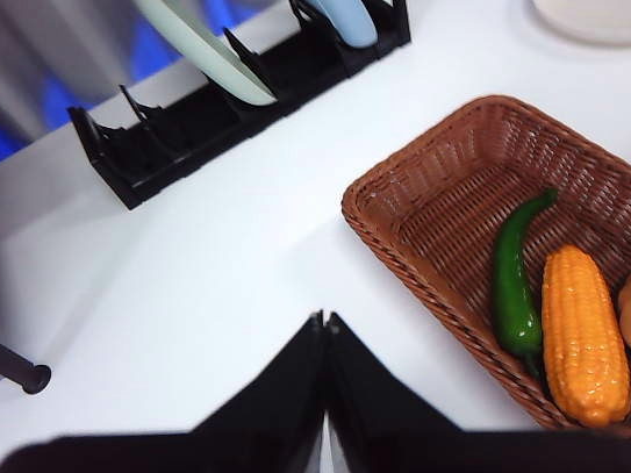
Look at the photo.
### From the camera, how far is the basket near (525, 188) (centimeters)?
Approximately 48.5 cm.

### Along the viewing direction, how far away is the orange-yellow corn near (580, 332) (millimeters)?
Approximately 350 mm.

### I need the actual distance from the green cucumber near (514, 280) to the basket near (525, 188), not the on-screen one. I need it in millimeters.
Approximately 120 mm.

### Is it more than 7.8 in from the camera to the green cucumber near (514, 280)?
Yes.

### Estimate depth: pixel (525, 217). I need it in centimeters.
Approximately 44.3 cm.

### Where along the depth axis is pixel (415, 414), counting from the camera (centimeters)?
Approximately 8.3 cm.

